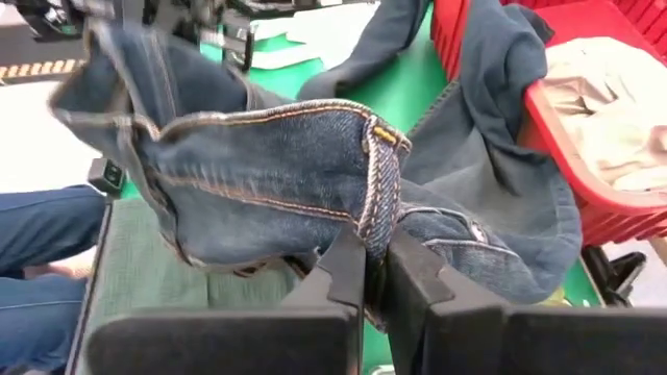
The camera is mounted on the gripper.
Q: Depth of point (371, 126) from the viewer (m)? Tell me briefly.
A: The estimated depth of point (371, 126) from the camera is 0.102 m.
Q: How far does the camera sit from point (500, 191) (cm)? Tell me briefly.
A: In this image, the depth of point (500, 191) is roughly 48.5 cm.
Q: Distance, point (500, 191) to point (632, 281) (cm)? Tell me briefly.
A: The segment joining point (500, 191) and point (632, 281) has a length of 21.0 cm.
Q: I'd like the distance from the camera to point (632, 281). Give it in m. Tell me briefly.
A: From where the picture was taken, point (632, 281) is about 0.455 m away.
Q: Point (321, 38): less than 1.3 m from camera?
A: yes
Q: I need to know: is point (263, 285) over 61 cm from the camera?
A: no
